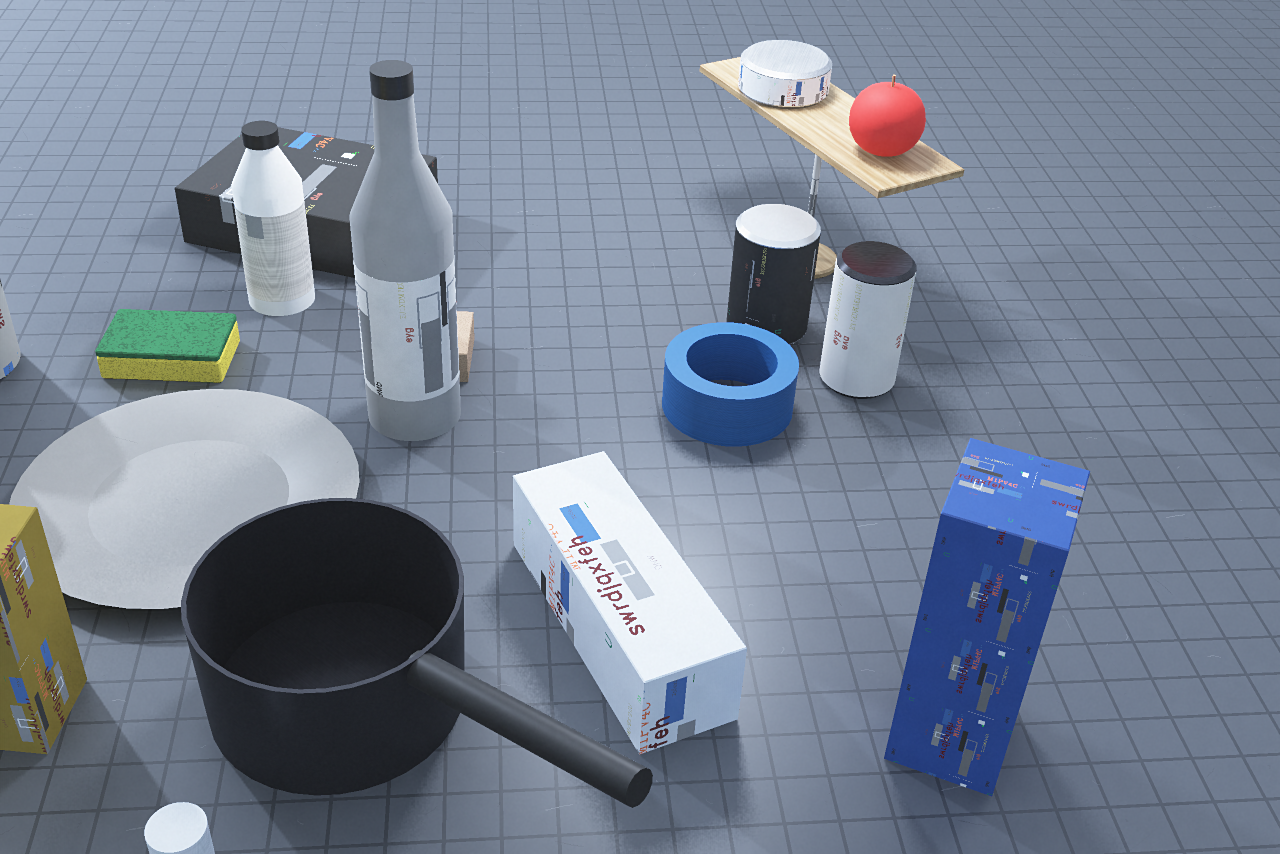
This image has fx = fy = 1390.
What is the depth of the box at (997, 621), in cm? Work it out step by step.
True size ~ 6.9 cm
Edges: (921, 599), (1042, 634)
Size in pixels = sqrt((1042 - 921)**2 + (634 - 599)**2) = 126 px
Depth = focal length * true size / size in pixels = 1390 * 6.9 / 126 = 76.1 cm
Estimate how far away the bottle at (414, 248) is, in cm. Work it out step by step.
True size ~ 7.4 cm
Edges: (353, 254), (453, 245)
Size in pixels = sqrt((453 - 353)**2 + (254 - 245)**2) = 100 px
Depth = focal length * true size / size in pixels = 1390 * 7.4 / 100 = 102.9 cm
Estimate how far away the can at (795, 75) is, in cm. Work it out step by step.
True size ~ 8.2 cm
Edges: (739, 70), (829, 78)
Size in pixels = sqrt((829 - 739)**2 + (78 - 70)**2) = 90 px
Depth = focal length * true size / size in pixels = 1390 * 8.2 / 90 = 126.6 cm
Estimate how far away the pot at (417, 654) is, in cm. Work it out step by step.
True size ~ 15.8 cm
Edges: (413, 767), (423, 519)
Size in pixels = sqrt((423 - 413)**2 + (767 - 519)**2) = 248 px
Depth = focal length * true size / size in pixels = 1390 * 15.8 / 248 = 88.6 cm
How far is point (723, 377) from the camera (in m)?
1.210
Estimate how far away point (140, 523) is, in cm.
102.8
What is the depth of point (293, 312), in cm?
126.3
